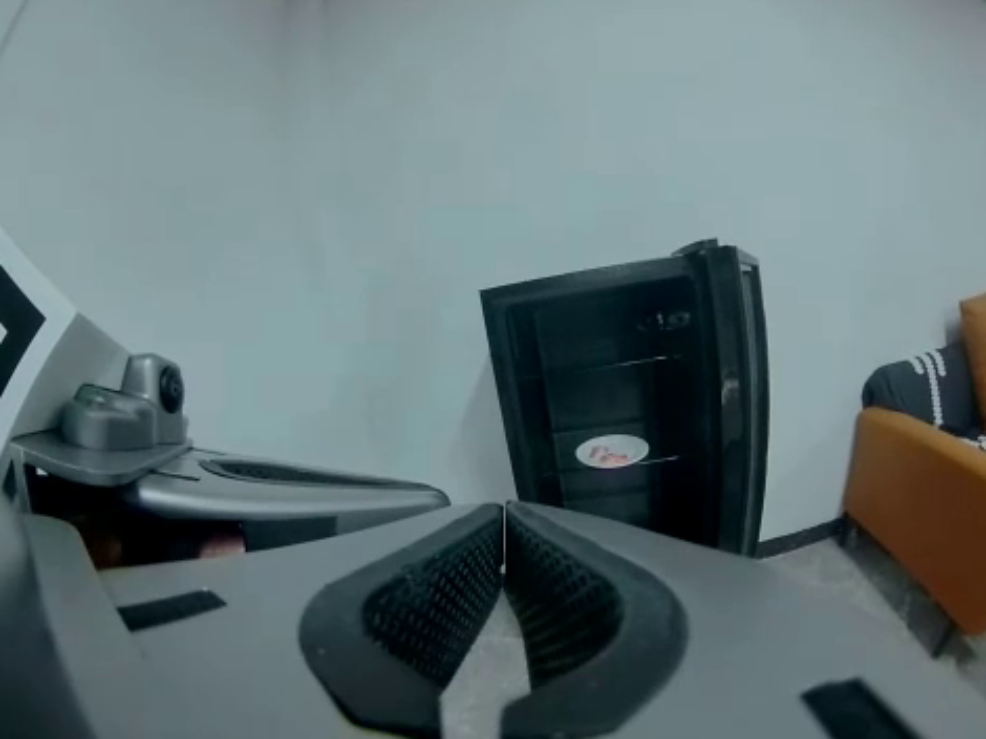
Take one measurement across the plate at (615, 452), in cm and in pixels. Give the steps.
True span ≈ 16.0 cm
Edge pixels: (575, 452), (647, 452)
Apparent span = 647 − 575 = 72 px
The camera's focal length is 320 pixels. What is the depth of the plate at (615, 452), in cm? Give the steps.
Distance = focal length × true span ÷ apparent span = 320 × 16.0 ÷ 72 = 71.1 cm
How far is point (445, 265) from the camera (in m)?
0.909
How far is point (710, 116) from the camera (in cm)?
71.5
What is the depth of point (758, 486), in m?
0.748
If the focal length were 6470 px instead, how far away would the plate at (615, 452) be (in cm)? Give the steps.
Distance = focal length × true span ÷ apparent span = 6470 × 16.0 ÷ 72 = 1437.8 cm
